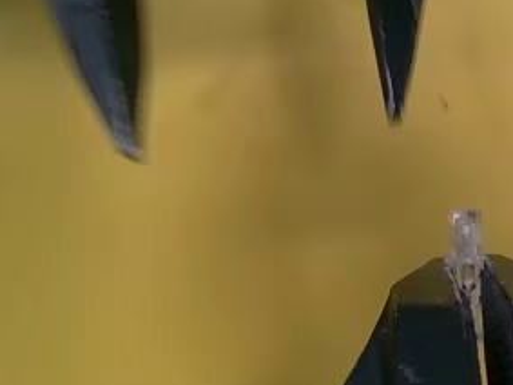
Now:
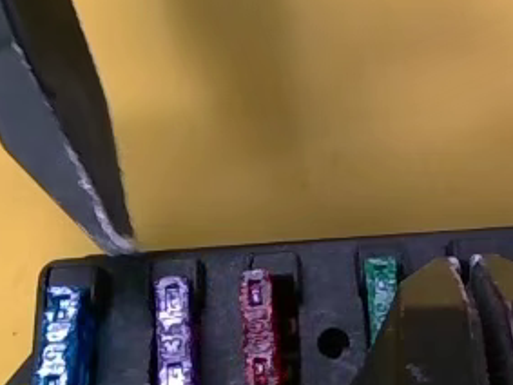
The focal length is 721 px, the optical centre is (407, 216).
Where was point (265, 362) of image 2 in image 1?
out of view
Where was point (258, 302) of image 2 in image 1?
out of view
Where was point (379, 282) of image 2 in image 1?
out of view
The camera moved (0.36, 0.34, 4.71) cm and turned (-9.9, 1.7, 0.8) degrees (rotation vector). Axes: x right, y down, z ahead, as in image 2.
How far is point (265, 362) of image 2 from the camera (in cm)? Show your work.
Match in image 1: out of view, so can't triangulate
Depth by eye ≈ 10.9 cm
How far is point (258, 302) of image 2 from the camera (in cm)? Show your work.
Match in image 1: out of view, so can't triangulate
Depth by eye ≈ 11.3 cm
